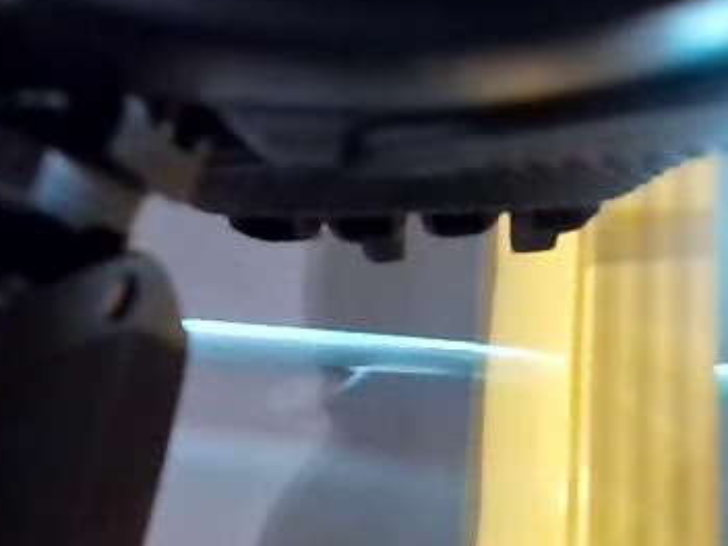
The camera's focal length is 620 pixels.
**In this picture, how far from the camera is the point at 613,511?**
It's 19.2 cm away.

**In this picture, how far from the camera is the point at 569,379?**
It's 20.4 cm away.

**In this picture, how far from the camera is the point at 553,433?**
It's 21.3 cm away.

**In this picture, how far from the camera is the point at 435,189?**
It's 7.2 cm away.

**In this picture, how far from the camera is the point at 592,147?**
It's 6.1 cm away.

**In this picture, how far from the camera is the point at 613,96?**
It's 5.4 cm away.

